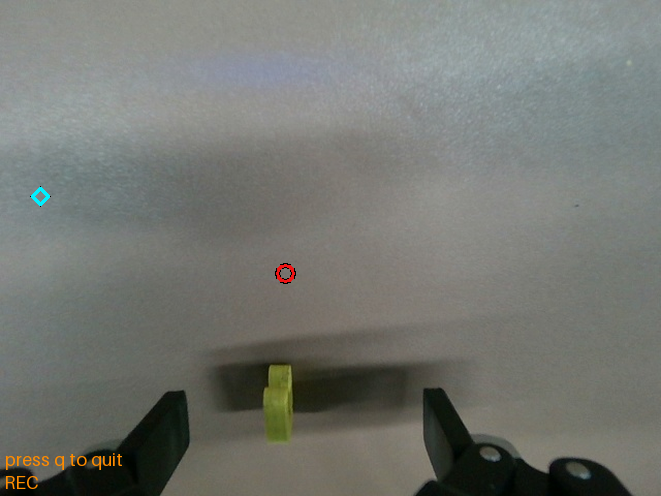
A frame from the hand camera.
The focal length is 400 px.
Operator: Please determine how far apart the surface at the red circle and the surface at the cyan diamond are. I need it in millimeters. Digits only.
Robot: 91
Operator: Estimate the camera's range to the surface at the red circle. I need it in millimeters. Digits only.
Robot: 148
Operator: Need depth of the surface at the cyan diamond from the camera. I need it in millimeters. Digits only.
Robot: 140
